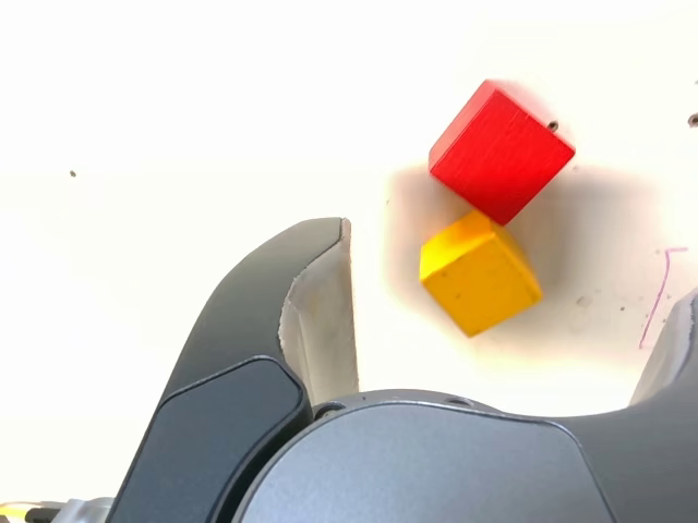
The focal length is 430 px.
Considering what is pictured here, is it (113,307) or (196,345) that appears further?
(113,307)

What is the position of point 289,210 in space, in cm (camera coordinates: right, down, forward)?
(-3.1, -2.8, 23.6)

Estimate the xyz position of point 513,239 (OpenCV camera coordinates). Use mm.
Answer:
(86, -12, 217)

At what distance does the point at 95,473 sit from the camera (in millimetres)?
400

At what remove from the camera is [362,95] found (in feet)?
0.653

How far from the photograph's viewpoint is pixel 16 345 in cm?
33.3

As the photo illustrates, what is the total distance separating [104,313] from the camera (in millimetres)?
299

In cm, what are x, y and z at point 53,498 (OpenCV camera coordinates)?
(-30.1, 24.4, 43.5)

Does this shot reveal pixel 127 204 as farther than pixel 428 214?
Yes

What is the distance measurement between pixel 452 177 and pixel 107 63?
0.184m

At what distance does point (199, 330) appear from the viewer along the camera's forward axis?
82 millimetres

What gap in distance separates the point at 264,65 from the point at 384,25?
6.0cm

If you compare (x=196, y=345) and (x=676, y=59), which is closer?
(x=196, y=345)

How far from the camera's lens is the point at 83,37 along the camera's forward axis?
0.213m

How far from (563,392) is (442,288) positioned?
130mm

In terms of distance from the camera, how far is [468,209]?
21.7 centimetres

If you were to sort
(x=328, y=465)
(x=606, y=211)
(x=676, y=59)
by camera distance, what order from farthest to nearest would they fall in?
1. (x=606, y=211)
2. (x=676, y=59)
3. (x=328, y=465)

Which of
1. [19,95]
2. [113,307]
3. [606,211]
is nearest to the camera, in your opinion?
[606,211]

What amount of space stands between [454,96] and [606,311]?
143mm

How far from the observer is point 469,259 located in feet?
0.617

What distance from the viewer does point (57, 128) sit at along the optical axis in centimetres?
23.9

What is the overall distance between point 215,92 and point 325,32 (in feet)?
0.208

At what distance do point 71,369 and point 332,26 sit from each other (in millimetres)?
320
